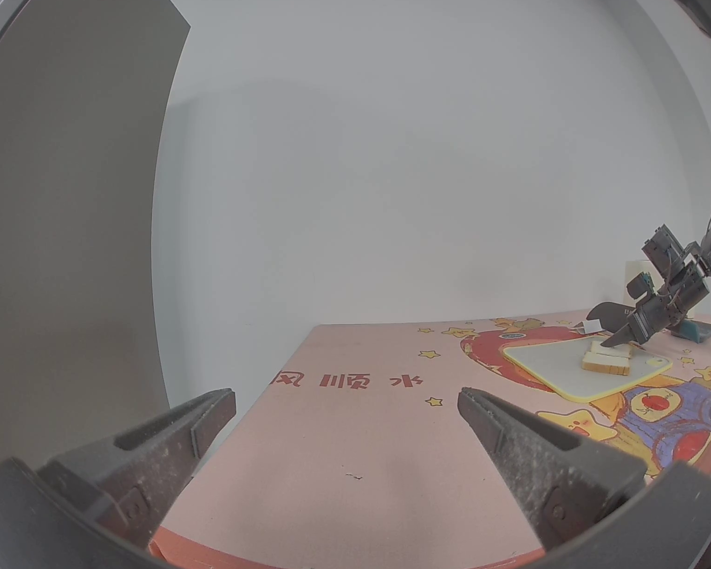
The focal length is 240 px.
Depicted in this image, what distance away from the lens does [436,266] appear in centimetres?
64.1

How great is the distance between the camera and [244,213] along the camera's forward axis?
627mm

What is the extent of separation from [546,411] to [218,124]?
969 mm

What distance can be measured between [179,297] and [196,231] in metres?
0.21

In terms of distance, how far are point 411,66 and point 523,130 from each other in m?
0.41

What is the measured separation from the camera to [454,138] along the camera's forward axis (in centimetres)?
62.0

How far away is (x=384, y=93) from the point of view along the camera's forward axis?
606 millimetres

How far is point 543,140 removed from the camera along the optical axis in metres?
0.62

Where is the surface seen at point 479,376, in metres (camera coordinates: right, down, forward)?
(0.174, 0.129, 0.315)

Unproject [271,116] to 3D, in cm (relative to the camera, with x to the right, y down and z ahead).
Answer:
(-24.2, -49.2, 60.7)

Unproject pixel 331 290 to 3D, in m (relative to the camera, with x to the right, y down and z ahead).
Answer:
(-0.062, 0.013, 0.644)

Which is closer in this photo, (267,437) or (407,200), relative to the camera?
(267,437)

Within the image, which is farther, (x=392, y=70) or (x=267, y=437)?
(x=392, y=70)

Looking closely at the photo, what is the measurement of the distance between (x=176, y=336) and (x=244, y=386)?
26.6 centimetres

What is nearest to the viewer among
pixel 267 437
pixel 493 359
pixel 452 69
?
pixel 267 437

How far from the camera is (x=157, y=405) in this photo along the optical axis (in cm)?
43.2

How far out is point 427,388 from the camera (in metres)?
0.30

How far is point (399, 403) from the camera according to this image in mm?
264

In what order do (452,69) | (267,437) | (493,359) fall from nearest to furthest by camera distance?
(267,437) < (493,359) < (452,69)

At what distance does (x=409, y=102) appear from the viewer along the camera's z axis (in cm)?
61.0

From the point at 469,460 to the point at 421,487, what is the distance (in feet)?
0.16

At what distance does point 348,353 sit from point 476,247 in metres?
0.46

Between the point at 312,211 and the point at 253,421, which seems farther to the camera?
the point at 312,211
